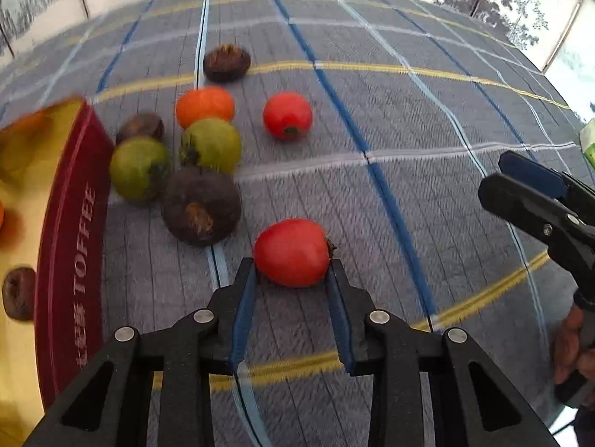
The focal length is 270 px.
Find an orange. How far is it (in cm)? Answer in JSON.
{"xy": [206, 102], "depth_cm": 14.6}
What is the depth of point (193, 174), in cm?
11.5
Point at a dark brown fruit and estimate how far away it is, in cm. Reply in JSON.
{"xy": [201, 203], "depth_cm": 11.4}
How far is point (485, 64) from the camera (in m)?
0.293
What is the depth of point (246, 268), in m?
0.107
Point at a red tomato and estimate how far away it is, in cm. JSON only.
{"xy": [289, 252], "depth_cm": 10.8}
